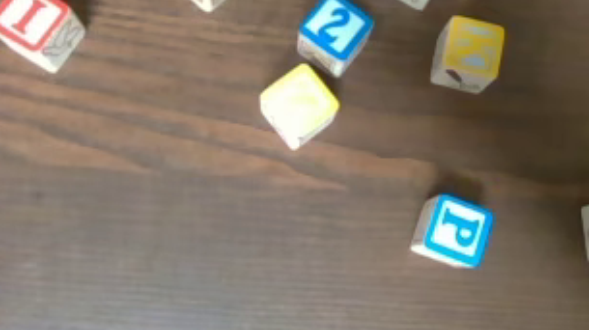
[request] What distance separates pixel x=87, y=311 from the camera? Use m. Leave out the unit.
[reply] 0.329
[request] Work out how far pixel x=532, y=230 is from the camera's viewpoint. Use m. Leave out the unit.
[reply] 0.346
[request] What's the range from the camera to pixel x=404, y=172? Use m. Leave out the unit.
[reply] 0.349
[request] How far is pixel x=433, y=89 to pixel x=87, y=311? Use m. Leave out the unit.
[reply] 0.222
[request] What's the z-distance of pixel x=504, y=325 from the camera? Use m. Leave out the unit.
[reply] 0.336
